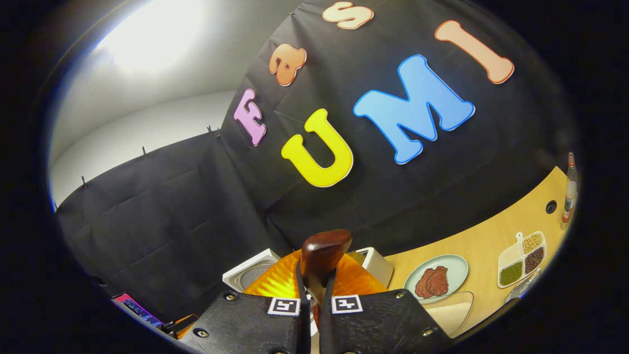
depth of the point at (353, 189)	0.688 m
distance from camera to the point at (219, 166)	1.056 m
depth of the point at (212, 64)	1.648 m
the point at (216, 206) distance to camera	1.058 m
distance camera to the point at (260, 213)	1.024 m
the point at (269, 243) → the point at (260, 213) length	0.221 m
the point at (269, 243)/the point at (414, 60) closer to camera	The point at (414, 60)
